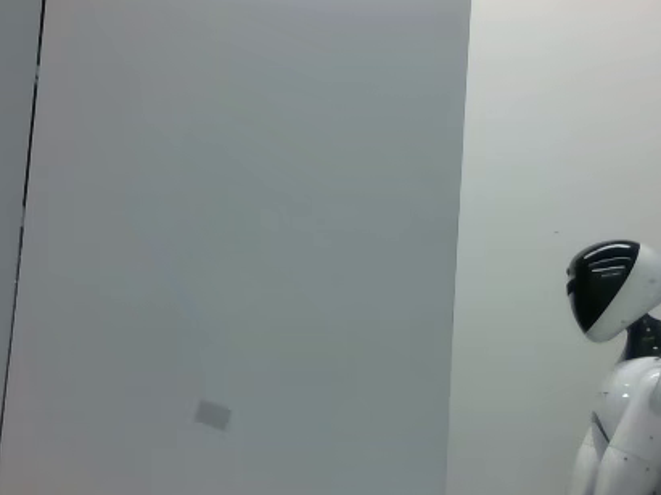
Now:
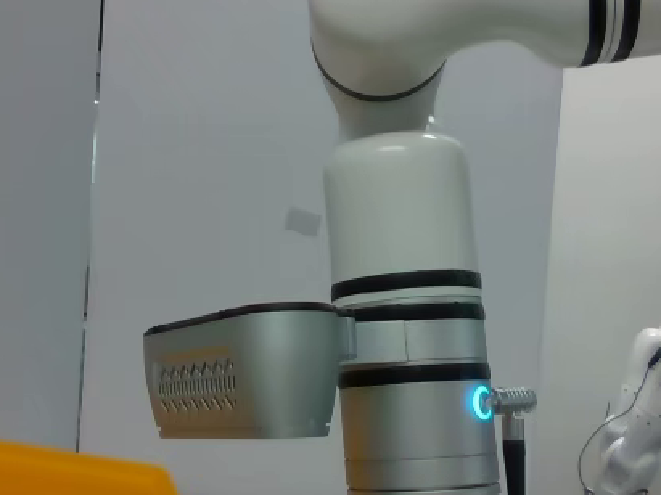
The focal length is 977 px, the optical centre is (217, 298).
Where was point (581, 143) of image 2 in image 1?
[487, 321]
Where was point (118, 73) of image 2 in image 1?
[37, 264]
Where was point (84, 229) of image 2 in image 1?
out of view
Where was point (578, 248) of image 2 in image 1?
[488, 421]
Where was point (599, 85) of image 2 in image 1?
[502, 267]
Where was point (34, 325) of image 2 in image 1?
out of view
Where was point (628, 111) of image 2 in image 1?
[530, 292]
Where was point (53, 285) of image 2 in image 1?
out of view
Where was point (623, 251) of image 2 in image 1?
[530, 425]
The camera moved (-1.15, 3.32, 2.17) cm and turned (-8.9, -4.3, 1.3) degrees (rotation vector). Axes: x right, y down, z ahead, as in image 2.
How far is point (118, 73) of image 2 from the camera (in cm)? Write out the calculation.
Match in image 1: (37, 264)
Lens distortion: small
Without the rotation = (37, 264) rotated by (8.9, 4.3, -1.3) degrees = (107, 114)
Parallax in y = 114 - 73 = 41 px
Pixels from centre = 114 - 298 = -184 px
Depth = (focal length * move down - pixels from centre * move ahead) / parallax = (977 * 3.32 - (-184) * 2.17) / 41 = (3243.64 - (-399.28)) / 41 = 3642.92 / 41 = 88.9 cm
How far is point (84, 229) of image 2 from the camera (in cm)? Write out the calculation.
Match in image 1: out of view, so can't triangulate
Depth by eye ~ 89.1 cm
